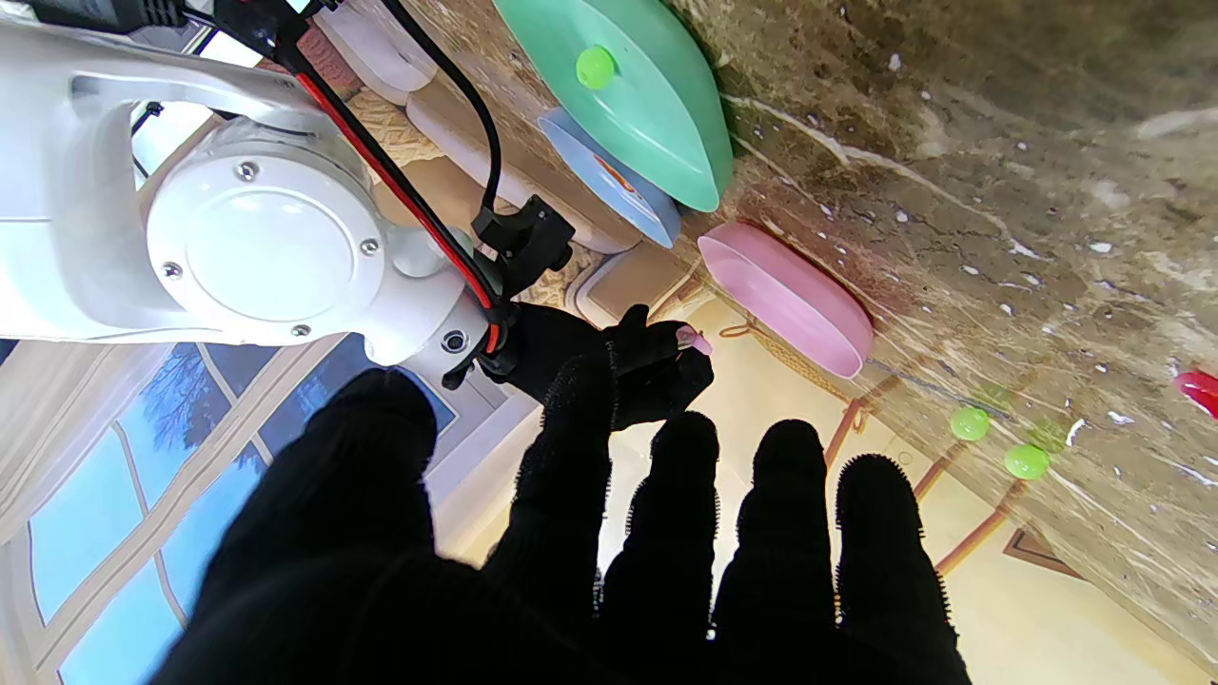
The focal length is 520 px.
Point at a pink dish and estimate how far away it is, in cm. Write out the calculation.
Pixel: (746, 250)
Endpoints: (710, 232), (868, 356)
Apparent span = sqrt((868 - 710)^2 + (356 - 232)^2) = 201 px
True span ≈ 11.5 cm
Distance = focal length * true span / apparent span = 520 * 11.5 / 201 = 29.8 cm
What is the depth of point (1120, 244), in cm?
12.9
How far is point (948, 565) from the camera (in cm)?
53.1
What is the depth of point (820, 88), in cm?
16.3
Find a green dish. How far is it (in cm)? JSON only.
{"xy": [649, 68], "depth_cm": 18.1}
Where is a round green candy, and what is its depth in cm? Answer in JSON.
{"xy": [1025, 458], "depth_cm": 27.7}
